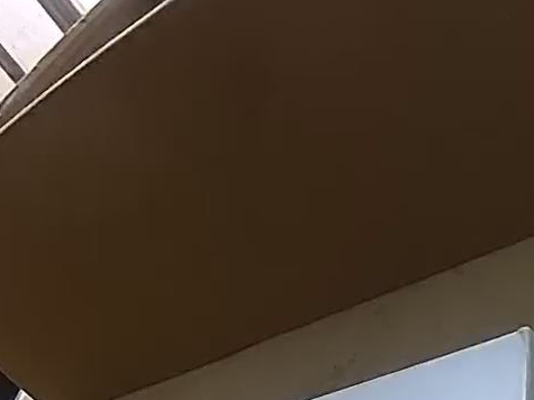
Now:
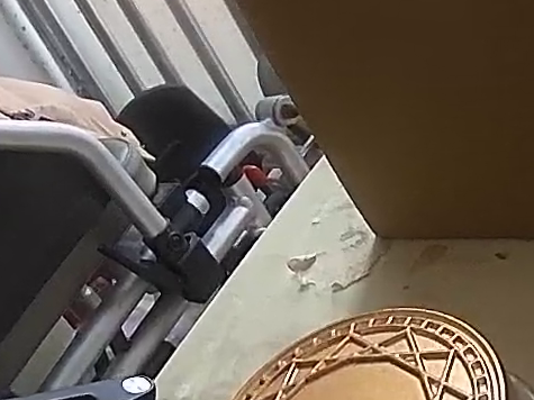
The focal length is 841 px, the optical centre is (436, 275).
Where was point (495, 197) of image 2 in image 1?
[102, 367]
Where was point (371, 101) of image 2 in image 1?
[4, 325]
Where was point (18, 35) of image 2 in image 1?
out of view
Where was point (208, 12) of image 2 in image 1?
hidden
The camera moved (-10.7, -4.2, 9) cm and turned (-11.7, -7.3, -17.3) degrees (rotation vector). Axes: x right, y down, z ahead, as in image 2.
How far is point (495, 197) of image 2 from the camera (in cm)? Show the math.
Match in image 1: (102, 367)
Lens distortion: too large to triangulate
Depth ≈ 24.3 cm
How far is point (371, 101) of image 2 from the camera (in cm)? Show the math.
Match in image 1: (4, 325)
Lens distortion: too large to triangulate
Depth ≈ 23.3 cm
